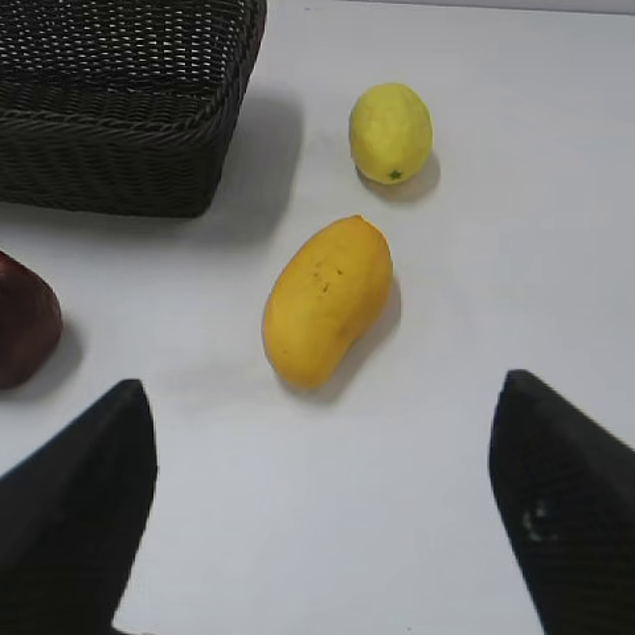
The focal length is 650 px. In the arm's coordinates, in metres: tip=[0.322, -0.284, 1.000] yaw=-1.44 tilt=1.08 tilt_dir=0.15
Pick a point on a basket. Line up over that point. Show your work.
Basket: pixel (78, 167)
Spot straight below the gripper: below the picture
Error right in the picture ~ -0.156 m
Error up in the picture ~ 0.262 m
Picture right, in the arm's axes = (cos(yaw), sin(yaw)) = (cos(-1.44), sin(-1.44)) = (0.130, -0.991)
Picture up, in the arm's axes = (-sin(yaw), cos(yaw)) = (0.991, 0.130)
Move = error right * picture right + error up * picture up = -0.156 * (0.130, -0.991) + 0.262 * (0.991, 0.130) = (0.239, 0.189) m
Goal = tip + move = (0.322, -0.284) + (0.239, 0.189) = (0.561, -0.095) m
Length of the move = sqrt(0.239**2 + 0.189**2) = 0.305 m
Lined up before the move (within 0.02 m)? 0.305 >= 0.02, so no
